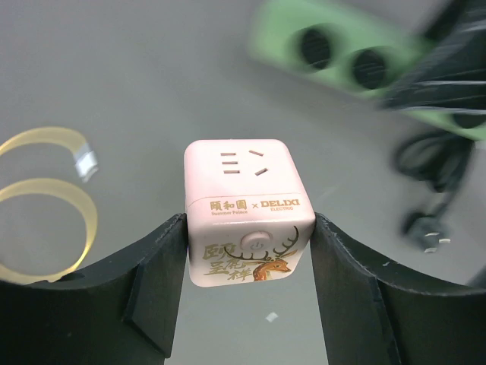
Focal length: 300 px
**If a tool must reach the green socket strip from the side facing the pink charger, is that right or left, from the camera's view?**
left

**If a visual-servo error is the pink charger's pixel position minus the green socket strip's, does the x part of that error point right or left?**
left

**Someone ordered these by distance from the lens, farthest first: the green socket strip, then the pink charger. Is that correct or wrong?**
correct

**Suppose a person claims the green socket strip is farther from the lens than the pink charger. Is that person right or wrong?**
right

